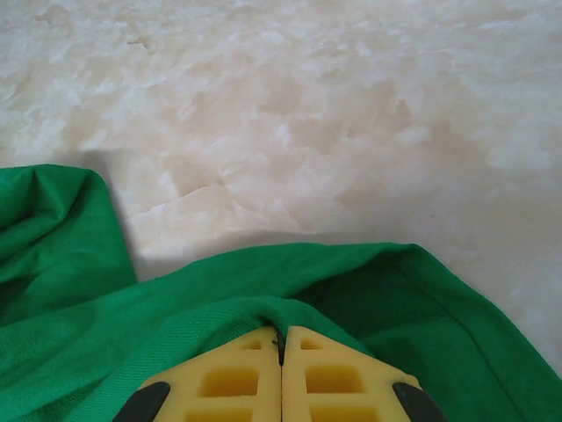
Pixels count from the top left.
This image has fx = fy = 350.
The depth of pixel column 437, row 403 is 148 mm.
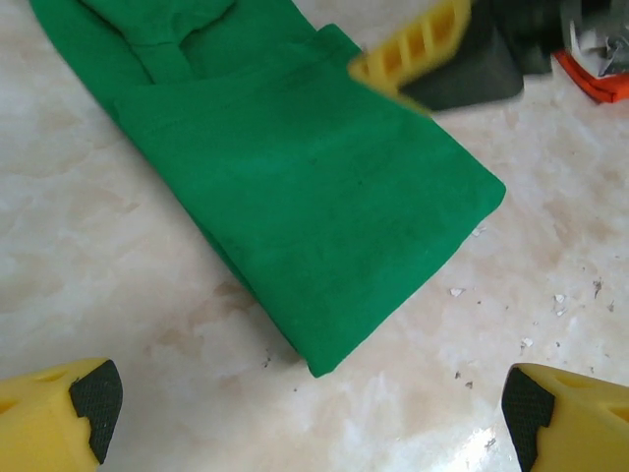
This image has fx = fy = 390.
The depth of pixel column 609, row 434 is 63 mm.
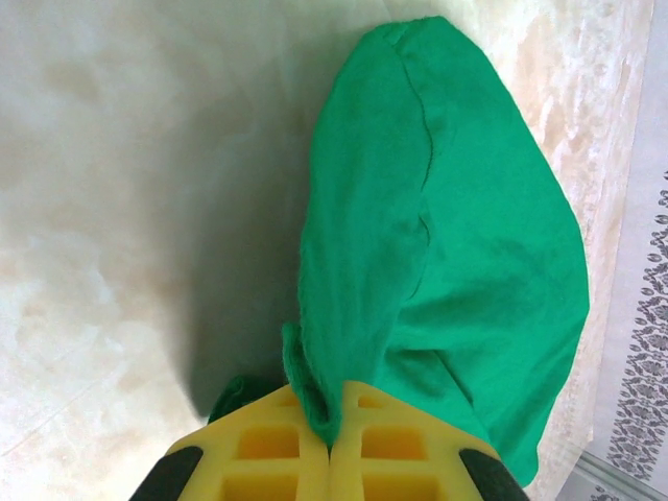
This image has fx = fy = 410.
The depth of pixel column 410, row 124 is 194 mm.
